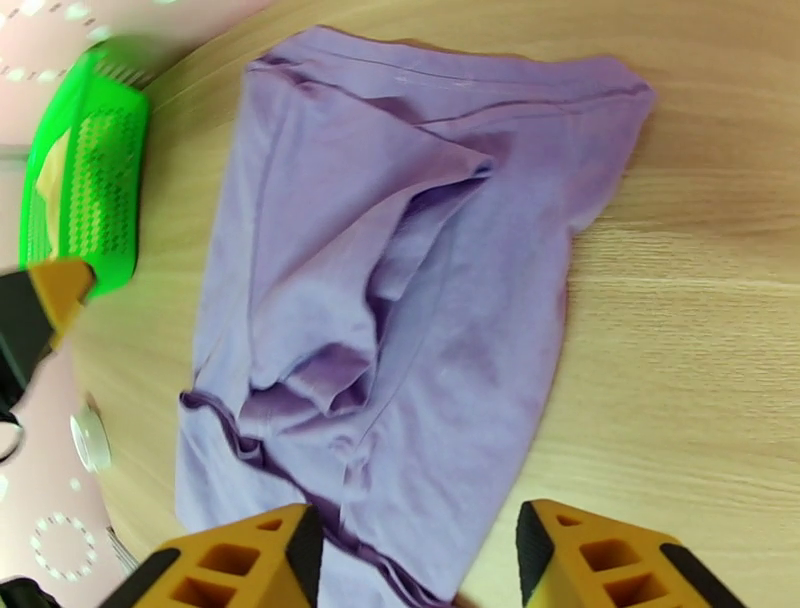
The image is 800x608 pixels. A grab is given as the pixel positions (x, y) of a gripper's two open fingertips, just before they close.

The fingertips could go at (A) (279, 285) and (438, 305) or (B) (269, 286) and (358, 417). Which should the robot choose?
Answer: B

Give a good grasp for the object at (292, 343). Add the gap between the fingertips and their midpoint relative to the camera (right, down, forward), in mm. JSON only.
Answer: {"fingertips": [[299, 228], [407, 369]], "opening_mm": 88, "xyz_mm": [-30, -10, 195]}

